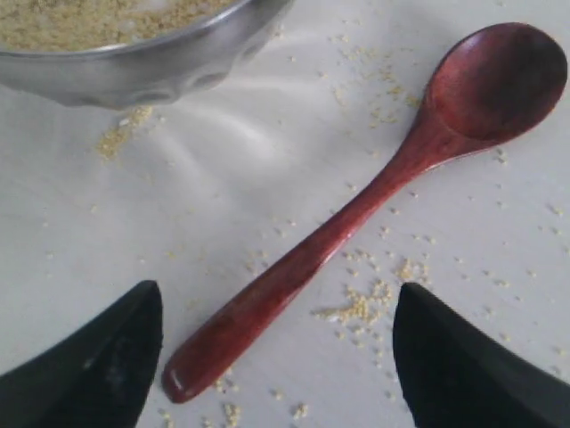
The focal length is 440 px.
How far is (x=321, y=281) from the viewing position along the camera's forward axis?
15.3 cm

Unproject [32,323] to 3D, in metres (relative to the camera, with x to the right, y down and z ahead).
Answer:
(-0.085, 0.043, 0.150)

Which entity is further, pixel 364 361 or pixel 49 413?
pixel 364 361

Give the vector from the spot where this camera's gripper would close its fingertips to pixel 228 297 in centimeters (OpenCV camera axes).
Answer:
(-1.9, 0.4, 3.2)

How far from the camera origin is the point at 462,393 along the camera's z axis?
83mm

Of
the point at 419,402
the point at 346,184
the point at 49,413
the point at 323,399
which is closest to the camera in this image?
the point at 49,413

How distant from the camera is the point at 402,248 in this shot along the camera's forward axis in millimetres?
157

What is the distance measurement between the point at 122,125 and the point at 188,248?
5.6 cm

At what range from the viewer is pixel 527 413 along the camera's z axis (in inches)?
2.54

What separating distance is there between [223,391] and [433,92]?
13.4cm

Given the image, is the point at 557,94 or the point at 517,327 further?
the point at 557,94

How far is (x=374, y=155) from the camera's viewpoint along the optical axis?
0.167 m

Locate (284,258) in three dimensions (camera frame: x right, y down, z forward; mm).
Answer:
(0, 23, 155)

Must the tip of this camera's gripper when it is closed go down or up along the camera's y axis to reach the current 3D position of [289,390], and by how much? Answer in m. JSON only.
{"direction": "down", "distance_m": 0.032}

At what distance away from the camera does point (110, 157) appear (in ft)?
0.551

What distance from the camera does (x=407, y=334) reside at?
0.363ft

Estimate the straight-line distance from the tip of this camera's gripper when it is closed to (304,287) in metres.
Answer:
0.034

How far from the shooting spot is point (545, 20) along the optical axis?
0.602 feet

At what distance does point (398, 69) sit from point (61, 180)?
0.137 metres

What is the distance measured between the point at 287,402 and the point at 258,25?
0.115m

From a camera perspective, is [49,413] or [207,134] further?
[207,134]

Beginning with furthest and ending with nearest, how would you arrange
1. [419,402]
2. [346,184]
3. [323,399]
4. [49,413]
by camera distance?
[346,184], [323,399], [419,402], [49,413]

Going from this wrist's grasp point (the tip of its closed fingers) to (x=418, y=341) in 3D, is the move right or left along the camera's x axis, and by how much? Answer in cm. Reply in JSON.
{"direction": "right", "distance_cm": 3.2}

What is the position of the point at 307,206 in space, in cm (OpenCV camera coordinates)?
(0.9, 0.4, 16.2)

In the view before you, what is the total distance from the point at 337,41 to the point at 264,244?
0.295ft

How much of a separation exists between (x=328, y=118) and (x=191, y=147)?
0.178ft

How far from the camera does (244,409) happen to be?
0.141 m
